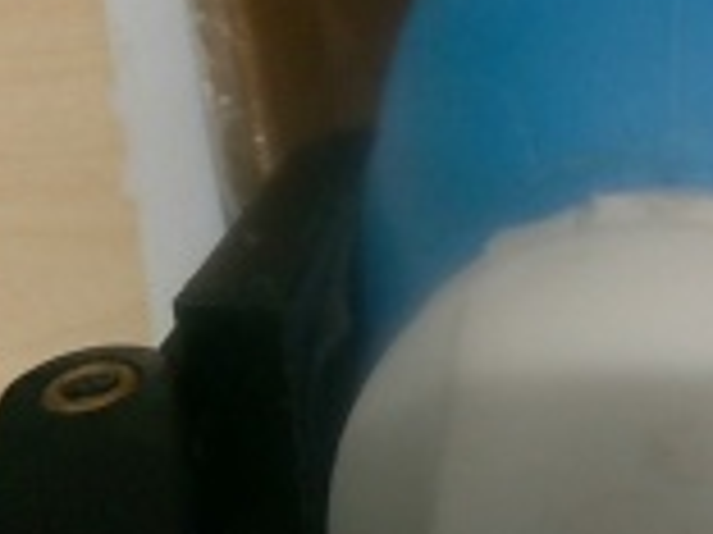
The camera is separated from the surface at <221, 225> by 33 centimetres.
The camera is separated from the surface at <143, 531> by 7 centimetres.
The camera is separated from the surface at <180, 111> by 32 centimetres.
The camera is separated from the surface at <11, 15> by 35 centimetres.
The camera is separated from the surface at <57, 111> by 35 centimetres.
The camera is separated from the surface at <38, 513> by 7 centimetres.
